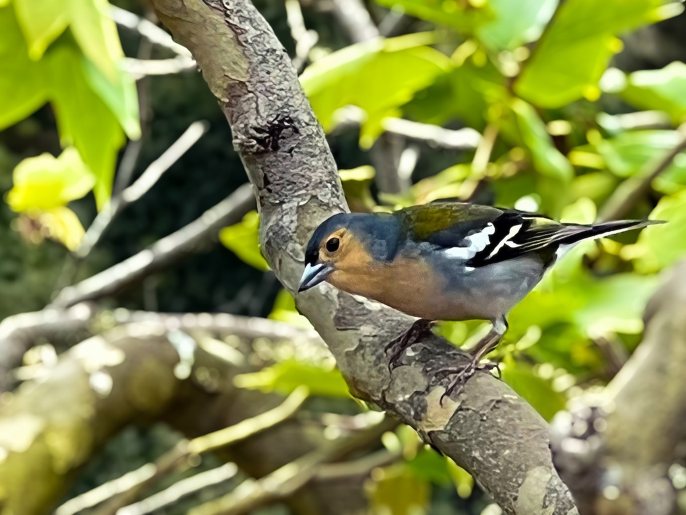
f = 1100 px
**Let me know the depth of the bird. Answer in mm.**
Its depth is about 401 millimeters.

**Let me know the depth of the green leaf at (x=83, y=118). Answer in mm.**
Its depth is about 540 millimeters.

**Let me know the depth of the sunlit leaf at (x=371, y=79). Answer in mm.**
Its depth is about 585 millimeters.

**Let me know the depth of the spot at (x=673, y=360). Answer in mm.**
Its depth is about 506 millimeters.

**Let me know the depth of the spot at (x=249, y=17). Answer in mm.**
Its depth is about 374 millimeters.

**Let me know the depth of the spot at (x=577, y=137). Answer in mm.**
Its depth is about 699 millimeters.

